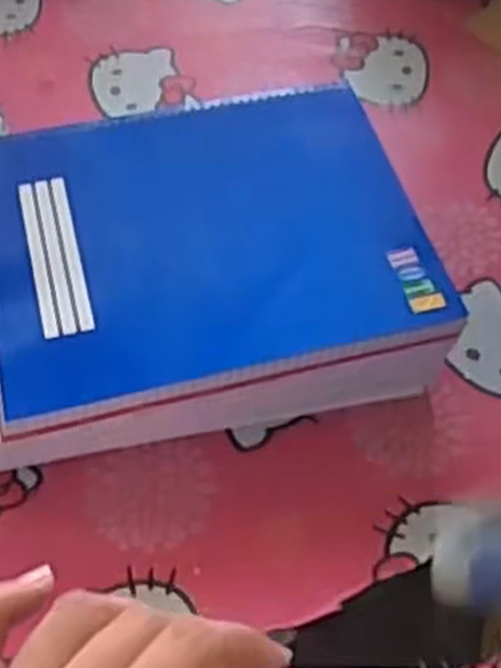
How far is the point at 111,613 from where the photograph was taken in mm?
280

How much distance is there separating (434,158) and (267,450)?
256 millimetres

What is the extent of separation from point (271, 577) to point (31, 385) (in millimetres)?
155

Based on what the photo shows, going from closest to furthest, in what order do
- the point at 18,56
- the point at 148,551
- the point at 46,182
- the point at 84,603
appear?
the point at 84,603, the point at 148,551, the point at 46,182, the point at 18,56

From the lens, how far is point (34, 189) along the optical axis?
1.910 feet

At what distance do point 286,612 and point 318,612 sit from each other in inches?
0.62

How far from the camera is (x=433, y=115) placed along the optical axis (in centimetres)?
70.7

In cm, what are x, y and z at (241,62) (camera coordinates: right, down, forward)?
(-0.7, -20.5, 73.2)

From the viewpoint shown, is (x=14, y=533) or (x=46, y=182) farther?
(x=46, y=182)

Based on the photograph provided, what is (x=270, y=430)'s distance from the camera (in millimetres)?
560

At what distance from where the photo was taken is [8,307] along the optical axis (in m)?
0.537

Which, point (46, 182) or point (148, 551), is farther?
point (46, 182)

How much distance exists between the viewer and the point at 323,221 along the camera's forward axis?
58.1cm

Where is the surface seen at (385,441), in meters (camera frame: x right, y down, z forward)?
(0.074, 0.059, 0.556)

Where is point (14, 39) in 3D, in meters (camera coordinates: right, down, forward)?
(-0.181, -0.225, 0.742)

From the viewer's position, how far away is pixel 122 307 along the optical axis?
1.783 feet

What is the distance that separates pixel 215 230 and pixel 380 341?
119 mm

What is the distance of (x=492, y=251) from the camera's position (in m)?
0.641

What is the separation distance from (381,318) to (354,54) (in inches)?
11.22

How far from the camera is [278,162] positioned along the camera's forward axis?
1.977 ft

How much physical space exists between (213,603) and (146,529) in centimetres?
5.2

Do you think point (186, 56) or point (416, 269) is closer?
point (416, 269)

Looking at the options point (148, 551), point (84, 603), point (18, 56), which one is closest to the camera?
point (84, 603)
